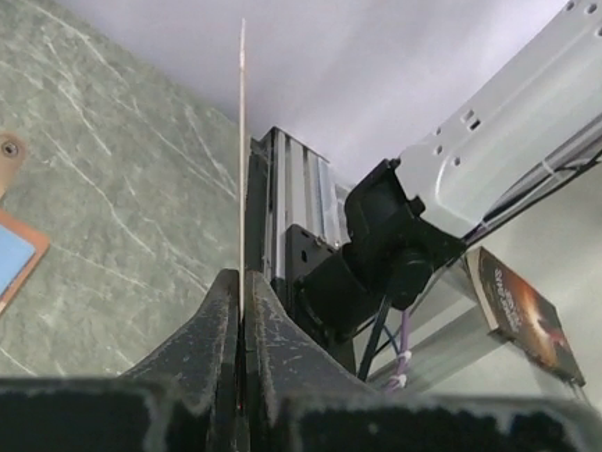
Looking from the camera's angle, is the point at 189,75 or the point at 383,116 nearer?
the point at 189,75

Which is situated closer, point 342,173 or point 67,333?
point 67,333

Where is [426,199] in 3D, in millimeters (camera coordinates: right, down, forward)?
(85, -18, 382)

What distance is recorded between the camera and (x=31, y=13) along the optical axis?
0.50 m

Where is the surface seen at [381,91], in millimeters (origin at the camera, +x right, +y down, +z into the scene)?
(99, -168, 686)

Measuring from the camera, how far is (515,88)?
0.35 metres

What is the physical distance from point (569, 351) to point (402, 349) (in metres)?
0.48

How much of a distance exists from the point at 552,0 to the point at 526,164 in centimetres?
36.9

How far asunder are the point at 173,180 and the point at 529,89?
292mm

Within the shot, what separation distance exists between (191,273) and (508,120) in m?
0.25

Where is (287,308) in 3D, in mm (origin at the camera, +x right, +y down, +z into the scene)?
(-13, 70, 467)

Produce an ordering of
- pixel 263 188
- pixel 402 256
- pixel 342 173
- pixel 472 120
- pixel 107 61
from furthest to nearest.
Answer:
pixel 342 173 > pixel 263 188 > pixel 107 61 > pixel 402 256 > pixel 472 120

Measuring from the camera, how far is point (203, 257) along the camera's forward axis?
44.2 centimetres

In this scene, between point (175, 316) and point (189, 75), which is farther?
point (189, 75)

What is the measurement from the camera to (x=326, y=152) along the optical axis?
2.420 feet

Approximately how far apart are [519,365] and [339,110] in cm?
41.8

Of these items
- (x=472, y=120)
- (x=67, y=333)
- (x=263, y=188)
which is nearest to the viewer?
(x=67, y=333)

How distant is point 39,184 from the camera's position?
36.9cm

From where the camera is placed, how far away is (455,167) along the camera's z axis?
373mm

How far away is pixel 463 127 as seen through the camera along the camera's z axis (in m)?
0.38

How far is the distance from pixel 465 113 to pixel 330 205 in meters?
0.29

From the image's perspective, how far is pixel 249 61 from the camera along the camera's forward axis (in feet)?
2.12

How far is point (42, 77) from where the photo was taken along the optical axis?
448 mm
